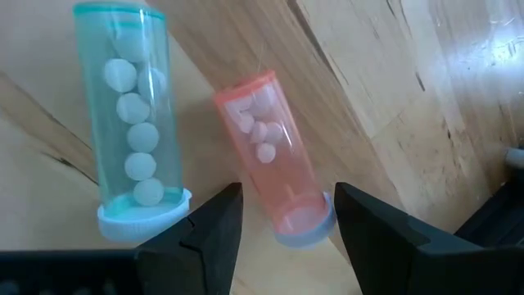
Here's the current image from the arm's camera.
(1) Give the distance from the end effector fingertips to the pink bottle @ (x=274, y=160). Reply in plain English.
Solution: The gap between the jaw tips and the pink bottle @ (x=274, y=160) is about 0.8 in.
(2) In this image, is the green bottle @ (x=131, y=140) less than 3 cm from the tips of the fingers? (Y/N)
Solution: N.
